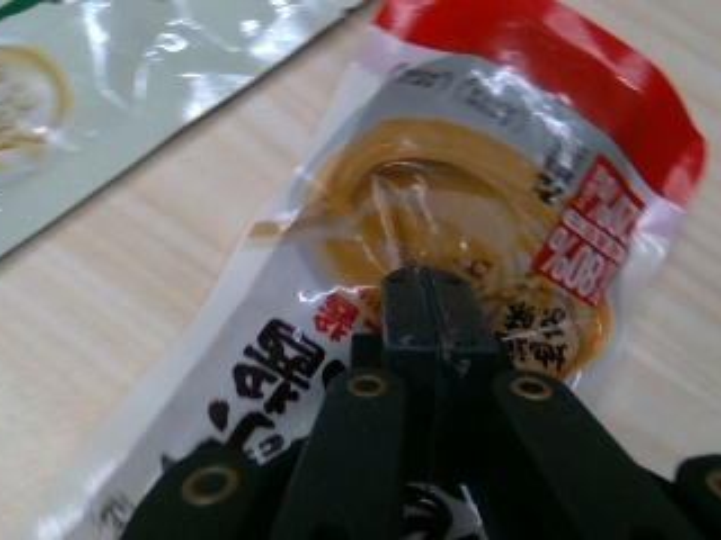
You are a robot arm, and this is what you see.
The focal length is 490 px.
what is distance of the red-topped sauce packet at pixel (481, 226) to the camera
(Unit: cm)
10.2
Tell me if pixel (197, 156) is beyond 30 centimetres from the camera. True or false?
False.
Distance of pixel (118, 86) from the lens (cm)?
12.1
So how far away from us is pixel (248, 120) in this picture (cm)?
12.7
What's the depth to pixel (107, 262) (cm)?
11.7
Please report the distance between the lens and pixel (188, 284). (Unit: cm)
11.8
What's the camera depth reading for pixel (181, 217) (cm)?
12.0
